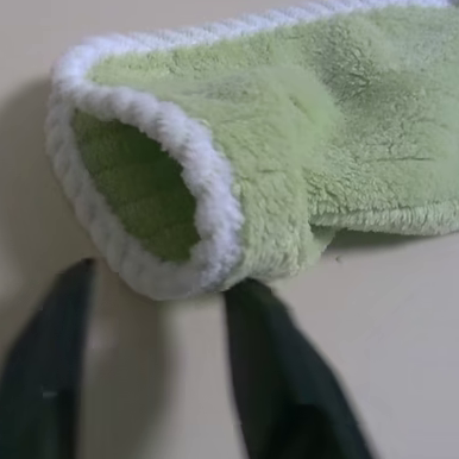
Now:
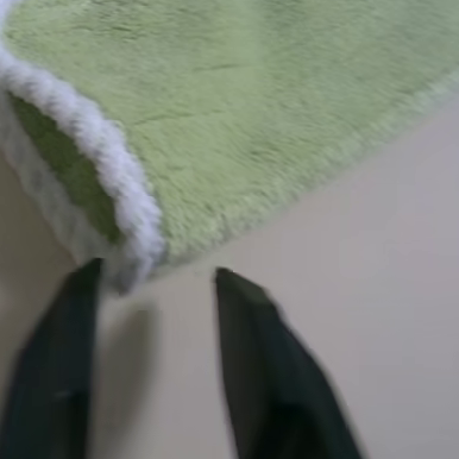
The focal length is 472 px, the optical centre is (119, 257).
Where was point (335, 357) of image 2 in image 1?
out of view
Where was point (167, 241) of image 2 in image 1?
moved
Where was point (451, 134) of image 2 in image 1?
out of view
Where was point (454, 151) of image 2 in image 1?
out of view
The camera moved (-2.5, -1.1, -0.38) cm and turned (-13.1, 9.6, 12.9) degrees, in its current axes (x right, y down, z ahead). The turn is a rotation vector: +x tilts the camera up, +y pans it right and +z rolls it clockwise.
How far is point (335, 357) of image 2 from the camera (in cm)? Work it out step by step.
In image 1: out of view, so can't triangulate
Depth ≈ 15.4 cm
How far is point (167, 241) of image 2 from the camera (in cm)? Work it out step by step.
In image 1: it moved, so can't triangulate
Depth ≈ 10.9 cm
